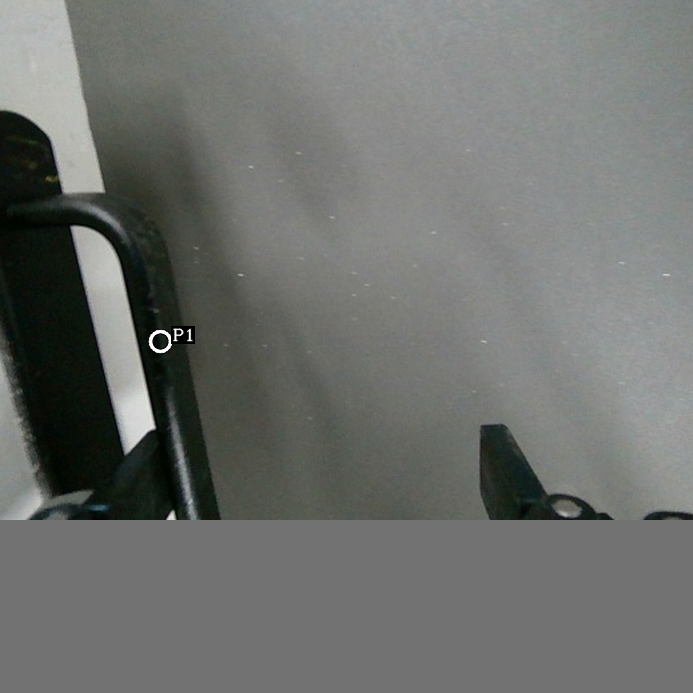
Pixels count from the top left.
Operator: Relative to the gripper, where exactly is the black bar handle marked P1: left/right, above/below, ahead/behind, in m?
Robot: That's 0.040 metres left, 0.046 metres up and 0.032 metres back.
